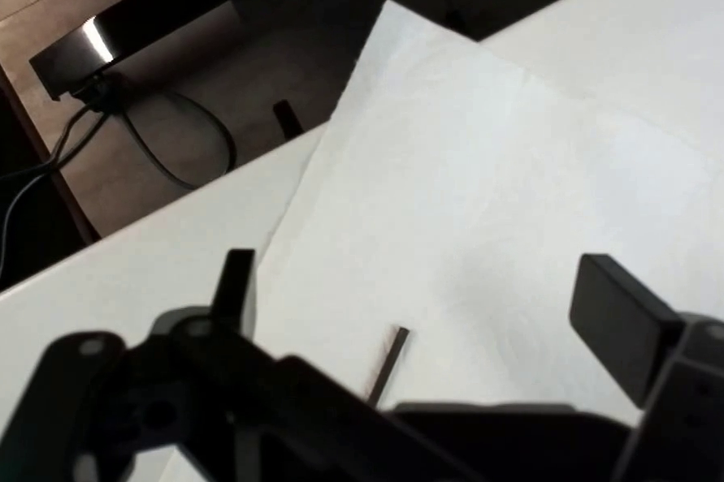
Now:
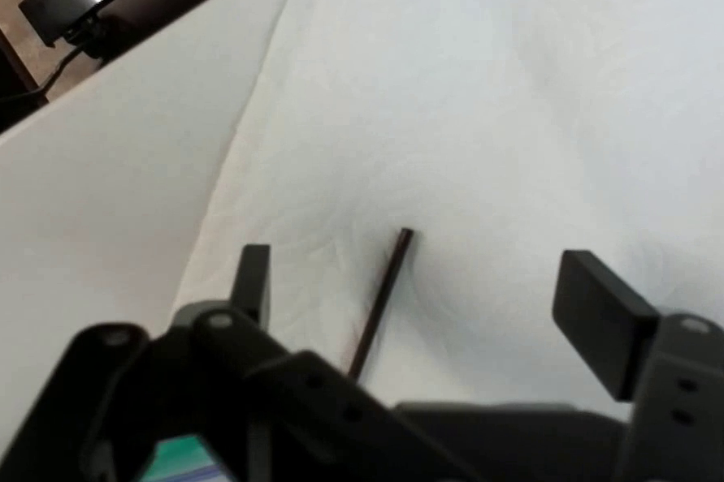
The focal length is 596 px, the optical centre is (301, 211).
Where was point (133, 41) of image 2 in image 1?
[134, 98]
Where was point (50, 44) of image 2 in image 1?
[56, 97]
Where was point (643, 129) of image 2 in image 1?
hidden
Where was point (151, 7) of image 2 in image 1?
[154, 68]
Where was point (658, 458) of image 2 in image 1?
on the gripper
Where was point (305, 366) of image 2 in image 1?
on the gripper
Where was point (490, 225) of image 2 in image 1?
[469, 330]
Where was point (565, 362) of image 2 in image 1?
hidden
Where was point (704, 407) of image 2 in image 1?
on the gripper
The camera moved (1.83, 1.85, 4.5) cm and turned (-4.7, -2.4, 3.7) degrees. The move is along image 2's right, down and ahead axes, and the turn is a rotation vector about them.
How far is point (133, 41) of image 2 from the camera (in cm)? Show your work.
Same point in image 1: (134, 98)
Lens distortion: small
Without the rotation = (134, 98) rotated by (4.7, 2.4, -3.7) degrees = (149, 58)
Parallax in y = 58 - 41 = 17 px
Pixels from centre = 58 - 211 = -153 px
Depth = (focal length * move down - pixels from centre * move ahead) / parallax = (596 * 1.85 - (-153) * 4.5) / 17 = (1102.6 - (-688.5)) / 17 = 1791.1 / 17 = 105.4 cm
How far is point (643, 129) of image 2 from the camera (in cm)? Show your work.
Same point in image 1: hidden, so can't triangulate
Estimated depth ~ 18.2 cm
